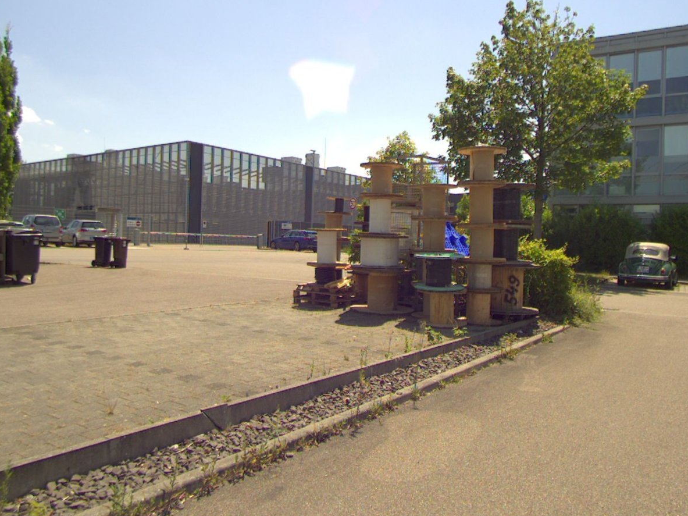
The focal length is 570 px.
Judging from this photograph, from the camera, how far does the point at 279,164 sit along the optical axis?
61576mm

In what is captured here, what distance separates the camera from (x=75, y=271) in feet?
47.2

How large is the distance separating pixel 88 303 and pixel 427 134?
17.3 meters

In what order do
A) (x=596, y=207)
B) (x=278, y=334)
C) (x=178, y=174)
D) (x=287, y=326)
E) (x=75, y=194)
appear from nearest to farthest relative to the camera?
(x=278, y=334) < (x=287, y=326) < (x=596, y=207) < (x=178, y=174) < (x=75, y=194)

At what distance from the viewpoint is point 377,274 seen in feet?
34.3

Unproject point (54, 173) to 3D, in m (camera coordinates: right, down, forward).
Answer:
(-33.30, -9.33, 63.92)

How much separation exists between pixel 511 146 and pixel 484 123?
2261 millimetres

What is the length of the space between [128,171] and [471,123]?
41437 millimetres

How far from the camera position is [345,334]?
7.78 m

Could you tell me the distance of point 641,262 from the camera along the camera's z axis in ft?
63.6

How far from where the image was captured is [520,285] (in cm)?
1178

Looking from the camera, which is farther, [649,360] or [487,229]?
[487,229]

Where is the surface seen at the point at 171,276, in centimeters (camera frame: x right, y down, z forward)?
(-439, 45, 1439)

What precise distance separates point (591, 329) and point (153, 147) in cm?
5017

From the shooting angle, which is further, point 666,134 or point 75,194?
point 75,194

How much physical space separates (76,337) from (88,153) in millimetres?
59353

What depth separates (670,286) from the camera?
18.3 meters

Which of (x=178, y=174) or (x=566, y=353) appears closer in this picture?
(x=566, y=353)

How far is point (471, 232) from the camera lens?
9.56m

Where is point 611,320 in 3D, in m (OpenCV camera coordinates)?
(4.85, 1.09, 10.71)

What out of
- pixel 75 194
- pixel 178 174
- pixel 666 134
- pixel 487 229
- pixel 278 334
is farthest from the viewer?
pixel 75 194

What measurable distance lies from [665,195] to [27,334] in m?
28.5

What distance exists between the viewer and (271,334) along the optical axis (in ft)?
24.3
